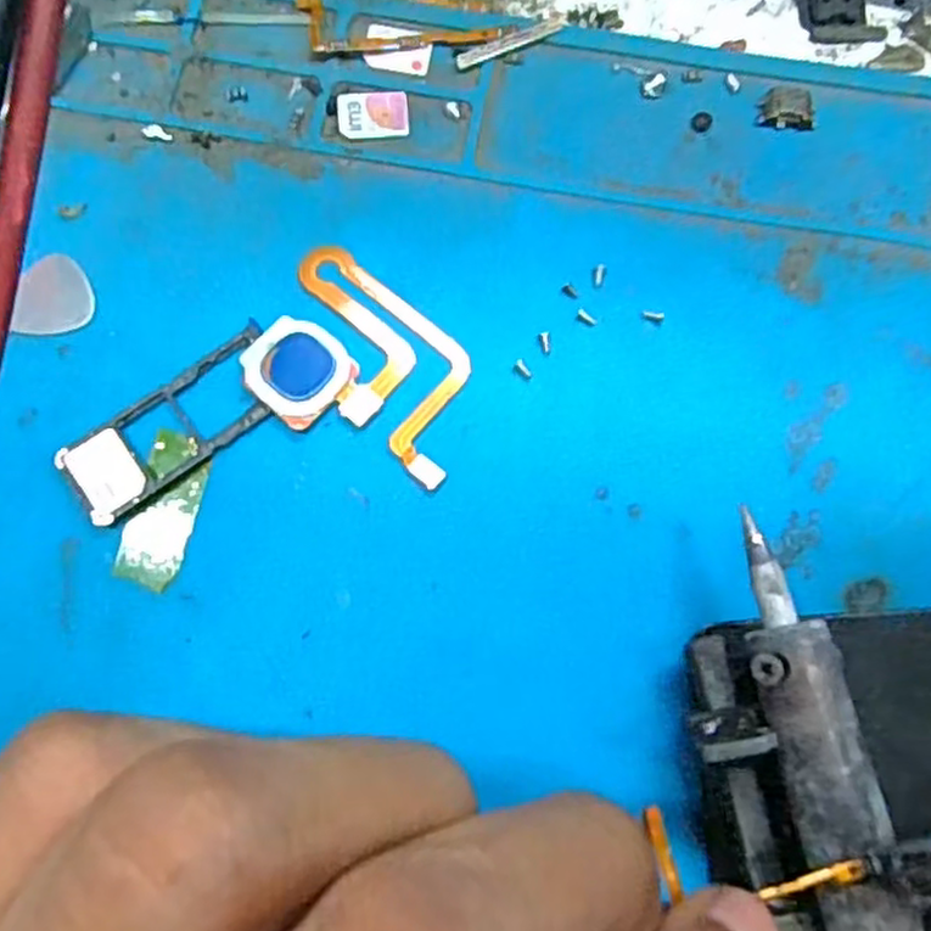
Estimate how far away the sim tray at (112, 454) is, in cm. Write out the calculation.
Opposite edges: (57, 468), (262, 333)
Physical span ~ 3.9 cm
Span in pixels = sqrt((262 - 57)**2 + (468 - 333)**2) = 245 px
Focal length ~ 840 px
Distance from the camera = focal length * physical span / span in pixels = 840 * 3.9 / 245 = 13.4 cm
